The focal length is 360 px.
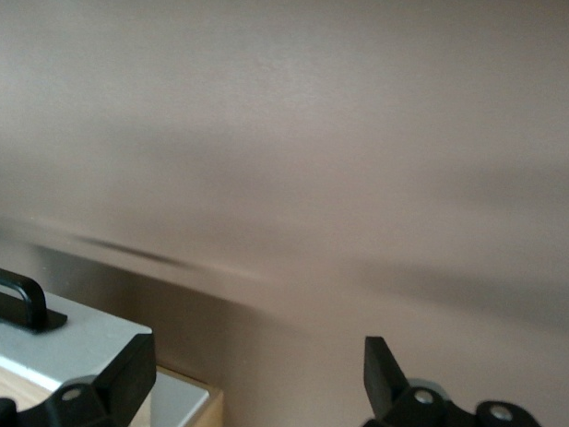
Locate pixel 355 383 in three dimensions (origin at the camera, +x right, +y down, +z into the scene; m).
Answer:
(0.072, 0.172, 0.358)

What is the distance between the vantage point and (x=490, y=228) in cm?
28.2

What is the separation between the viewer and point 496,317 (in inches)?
11.60

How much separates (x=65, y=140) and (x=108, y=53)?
0.416 ft

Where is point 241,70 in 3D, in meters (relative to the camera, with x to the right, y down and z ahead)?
(-0.040, -0.133, 0.330)

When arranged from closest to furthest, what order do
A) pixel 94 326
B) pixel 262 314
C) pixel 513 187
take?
pixel 513 187
pixel 94 326
pixel 262 314

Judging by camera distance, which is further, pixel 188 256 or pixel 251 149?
pixel 188 256

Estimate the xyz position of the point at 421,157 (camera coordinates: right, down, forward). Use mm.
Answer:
(112, -46, 289)

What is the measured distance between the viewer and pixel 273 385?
0.398 m

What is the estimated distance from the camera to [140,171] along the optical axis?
1.316 feet

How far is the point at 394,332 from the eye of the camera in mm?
331

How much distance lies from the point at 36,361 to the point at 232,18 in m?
0.327

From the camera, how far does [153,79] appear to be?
368 mm

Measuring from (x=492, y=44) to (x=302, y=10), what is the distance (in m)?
0.151

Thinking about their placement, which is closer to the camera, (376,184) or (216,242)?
(376,184)

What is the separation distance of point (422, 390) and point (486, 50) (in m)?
0.253

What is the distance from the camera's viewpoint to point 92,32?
38.5 centimetres

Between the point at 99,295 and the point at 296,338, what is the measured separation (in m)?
0.281

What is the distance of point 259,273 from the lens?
371mm

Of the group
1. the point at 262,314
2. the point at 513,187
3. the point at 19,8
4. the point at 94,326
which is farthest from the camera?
the point at 19,8

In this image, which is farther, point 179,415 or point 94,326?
point 179,415

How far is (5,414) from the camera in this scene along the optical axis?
0.320 ft

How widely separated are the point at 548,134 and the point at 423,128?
0.280 ft
